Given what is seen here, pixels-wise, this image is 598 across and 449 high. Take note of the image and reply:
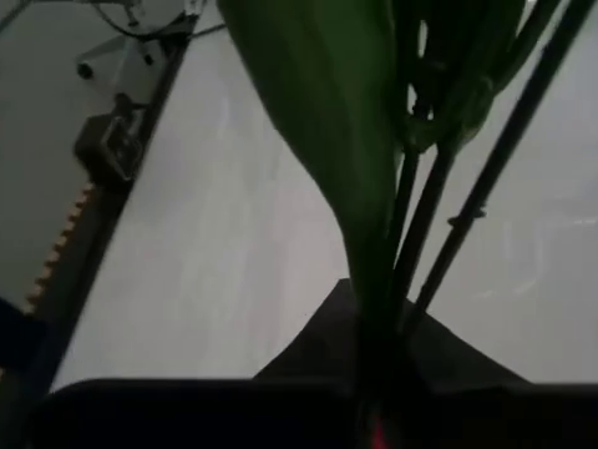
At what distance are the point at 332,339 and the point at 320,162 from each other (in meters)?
0.031

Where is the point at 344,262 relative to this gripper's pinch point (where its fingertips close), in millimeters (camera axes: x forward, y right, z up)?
(186, 16, -9)

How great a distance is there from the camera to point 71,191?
5.028 feet

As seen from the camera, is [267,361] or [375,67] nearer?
[375,67]

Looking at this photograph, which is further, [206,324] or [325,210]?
[325,210]

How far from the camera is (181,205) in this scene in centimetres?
34.3

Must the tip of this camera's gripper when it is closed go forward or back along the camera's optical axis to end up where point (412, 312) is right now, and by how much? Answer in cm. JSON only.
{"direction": "back", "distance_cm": 2.7}

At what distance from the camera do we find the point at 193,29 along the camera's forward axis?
1.735ft

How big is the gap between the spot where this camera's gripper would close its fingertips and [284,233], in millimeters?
209

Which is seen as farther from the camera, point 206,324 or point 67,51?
point 67,51

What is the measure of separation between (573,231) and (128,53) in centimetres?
229.4

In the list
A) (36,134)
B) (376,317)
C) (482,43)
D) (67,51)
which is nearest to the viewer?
(482,43)

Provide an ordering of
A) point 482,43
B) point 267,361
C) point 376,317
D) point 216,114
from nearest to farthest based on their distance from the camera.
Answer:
1. point 482,43
2. point 376,317
3. point 267,361
4. point 216,114

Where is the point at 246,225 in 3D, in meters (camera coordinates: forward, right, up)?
(0.324, -0.041, -0.001)

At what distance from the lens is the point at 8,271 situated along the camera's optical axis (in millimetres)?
1330

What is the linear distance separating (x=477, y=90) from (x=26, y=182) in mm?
1848

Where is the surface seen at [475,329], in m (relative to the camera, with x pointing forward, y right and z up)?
(0.253, 0.114, -0.068)

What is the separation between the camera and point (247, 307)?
279mm

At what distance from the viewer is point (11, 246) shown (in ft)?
4.562

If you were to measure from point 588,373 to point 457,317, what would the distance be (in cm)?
8.1

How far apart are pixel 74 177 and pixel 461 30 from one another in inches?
68.97

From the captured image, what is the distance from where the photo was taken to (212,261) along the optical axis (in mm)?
305

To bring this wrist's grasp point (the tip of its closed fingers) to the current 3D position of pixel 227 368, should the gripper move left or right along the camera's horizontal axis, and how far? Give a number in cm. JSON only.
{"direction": "left", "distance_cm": 6.2}

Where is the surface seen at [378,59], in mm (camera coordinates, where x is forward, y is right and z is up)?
(61, 12, 25)

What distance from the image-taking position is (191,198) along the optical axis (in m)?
0.347

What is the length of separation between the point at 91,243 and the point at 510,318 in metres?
0.313

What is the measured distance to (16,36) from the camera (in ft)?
7.602
